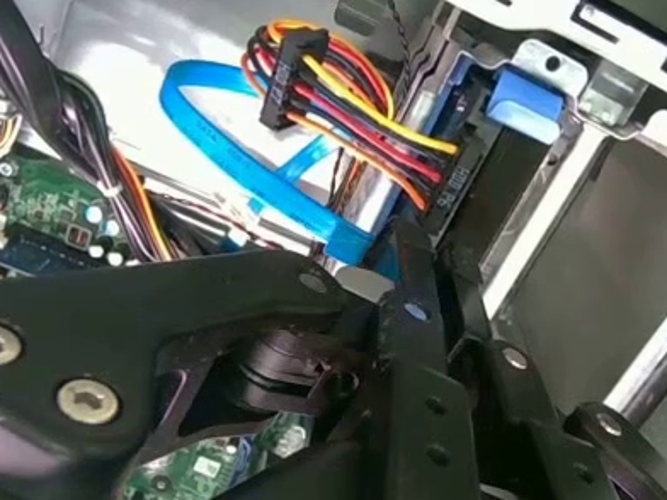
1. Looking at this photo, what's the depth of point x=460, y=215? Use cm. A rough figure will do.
approximately 17 cm
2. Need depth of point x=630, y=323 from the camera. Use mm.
approximately 211 mm
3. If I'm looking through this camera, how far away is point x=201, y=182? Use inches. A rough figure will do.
approximately 13 in
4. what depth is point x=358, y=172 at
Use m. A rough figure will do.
approximately 0.24 m
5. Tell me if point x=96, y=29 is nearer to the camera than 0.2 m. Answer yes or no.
no
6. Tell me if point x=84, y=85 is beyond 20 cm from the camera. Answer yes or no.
yes
